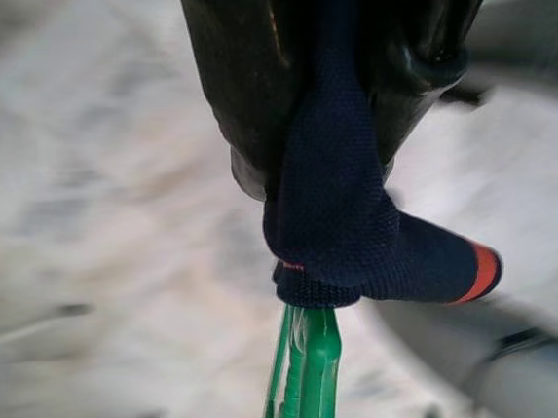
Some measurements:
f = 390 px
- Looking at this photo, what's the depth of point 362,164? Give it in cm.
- about 5.8 cm
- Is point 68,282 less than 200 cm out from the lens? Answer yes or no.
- yes
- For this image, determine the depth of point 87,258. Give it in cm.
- about 89.9 cm
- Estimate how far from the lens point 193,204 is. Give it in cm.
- about 88.7 cm
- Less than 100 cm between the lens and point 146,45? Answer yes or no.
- yes
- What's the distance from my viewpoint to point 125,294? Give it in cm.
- about 93.1 cm
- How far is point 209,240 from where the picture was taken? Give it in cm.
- about 90.9 cm
